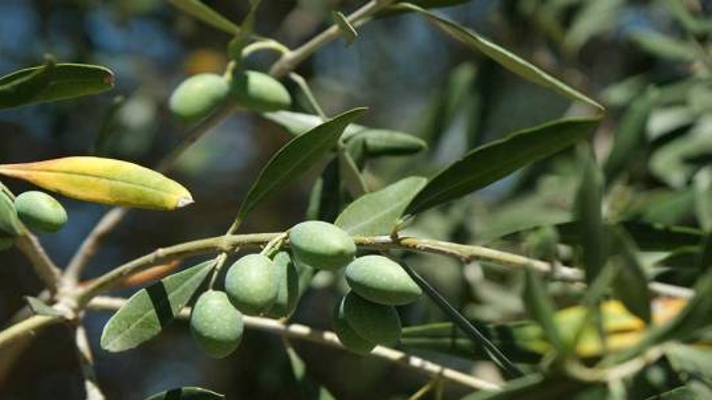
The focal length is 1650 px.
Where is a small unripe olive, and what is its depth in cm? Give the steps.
Position in the image: (381, 281)
Edges: (348, 268), (419, 296)
Apparent size = sqrt((419 - 348)^2 + (296 - 268)^2) = 76 px
Actual size: about 1.8 cm
Distance = focal length * actual size / apparent size = 1650 * 1.8 / 76 = 39.1 cm
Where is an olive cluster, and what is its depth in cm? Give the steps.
Position in the image: (281, 290)
Edges: (196, 303), (414, 282)
Apparent size = sqrt((414 - 196)^2 + (303 - 282)^2) = 219 px
Actual size: about 5.2 cm
Distance = focal length * actual size / apparent size = 1650 * 5.2 / 219 = 39.2 cm
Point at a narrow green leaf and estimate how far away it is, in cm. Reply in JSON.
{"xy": [47, 92], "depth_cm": 41.7}
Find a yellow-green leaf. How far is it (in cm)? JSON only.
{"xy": [102, 180], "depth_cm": 41.5}
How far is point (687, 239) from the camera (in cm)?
46.1
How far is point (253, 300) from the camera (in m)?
0.39
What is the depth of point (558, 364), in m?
0.33
